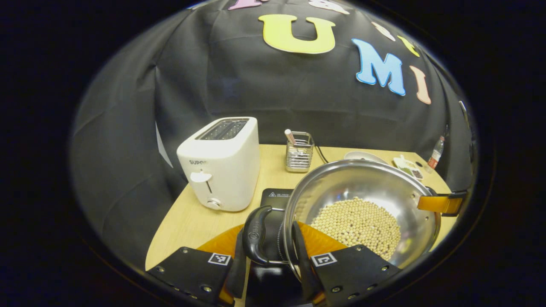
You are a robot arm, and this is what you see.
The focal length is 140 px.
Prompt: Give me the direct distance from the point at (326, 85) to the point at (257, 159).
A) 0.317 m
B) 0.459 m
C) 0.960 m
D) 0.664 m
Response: B) 0.459 m

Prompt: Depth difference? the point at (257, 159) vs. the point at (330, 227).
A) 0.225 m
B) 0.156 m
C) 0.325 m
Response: A) 0.225 m

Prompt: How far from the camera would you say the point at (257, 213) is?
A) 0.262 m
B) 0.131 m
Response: B) 0.131 m

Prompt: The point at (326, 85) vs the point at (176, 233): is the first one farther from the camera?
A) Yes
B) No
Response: A) Yes

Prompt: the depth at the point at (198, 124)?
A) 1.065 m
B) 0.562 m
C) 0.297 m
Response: B) 0.562 m

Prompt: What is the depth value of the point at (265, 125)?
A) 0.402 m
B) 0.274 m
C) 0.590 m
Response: C) 0.590 m

